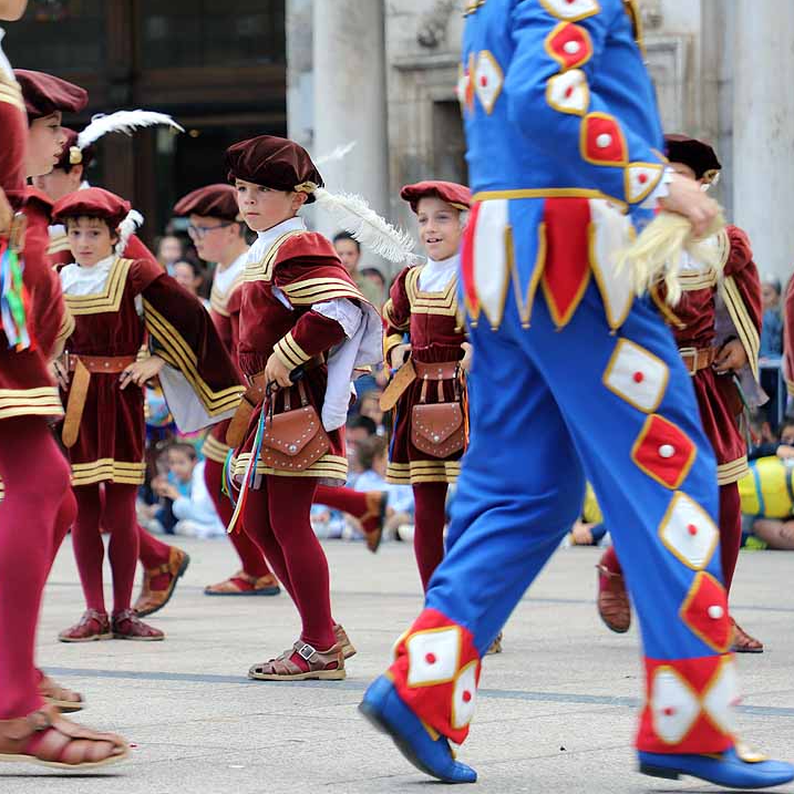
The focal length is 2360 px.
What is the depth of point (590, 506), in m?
13.117
